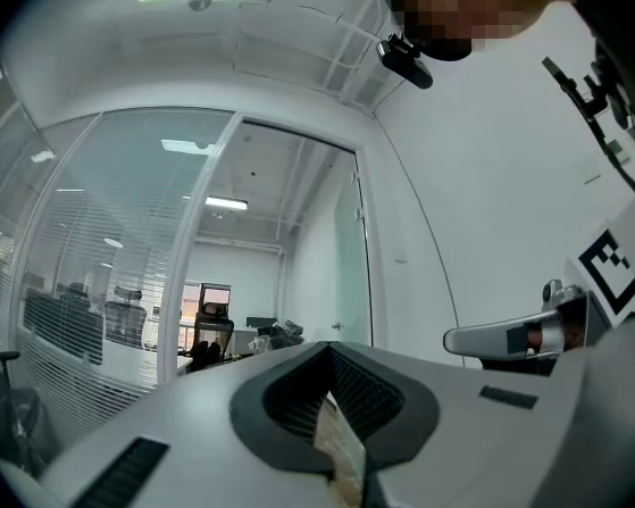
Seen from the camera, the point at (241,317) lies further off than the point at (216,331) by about 2.36 meters.
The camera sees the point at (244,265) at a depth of 4.49 meters.
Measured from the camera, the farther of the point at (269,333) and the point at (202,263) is the point at (202,263).
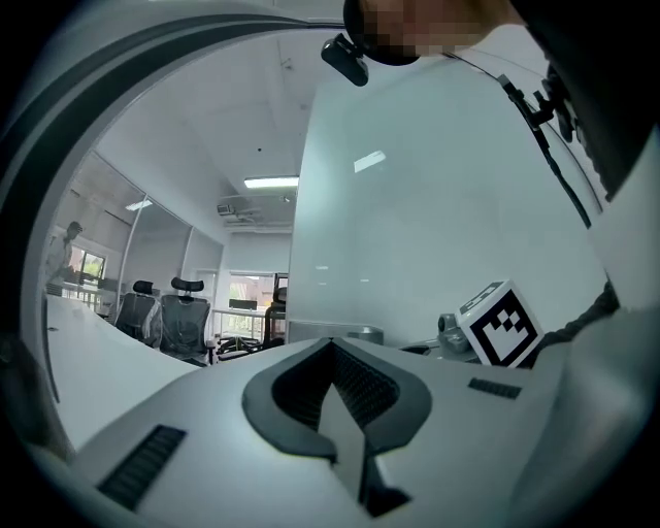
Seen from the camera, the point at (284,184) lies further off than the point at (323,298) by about 2.01 meters.
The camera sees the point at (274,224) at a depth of 3.92 meters.
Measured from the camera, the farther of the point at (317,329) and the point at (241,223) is the point at (241,223).
